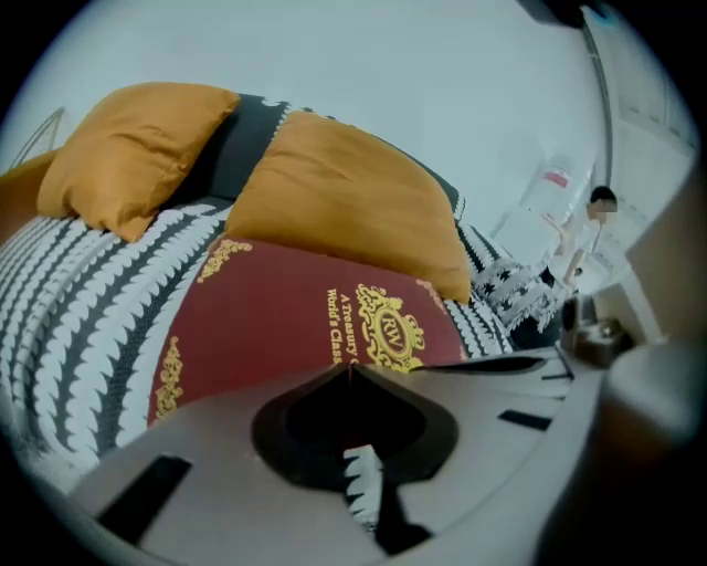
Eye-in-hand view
### What is the direct line distance between the surface at 378,325 and the orange cushion near 343,199 (millimeters)? A rough figure will do. Return JSON.
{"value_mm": 175}

### What is the direct line distance between the surface at 263,203 and the surface at 365,178 (millimeters)? A rough figure will do. Return JSON.
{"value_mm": 167}

### What is the direct line distance between the surface at 221,164 and the surface at 244,143 (millimeters)? A rough figure will do. Return JSON.
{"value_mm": 75}

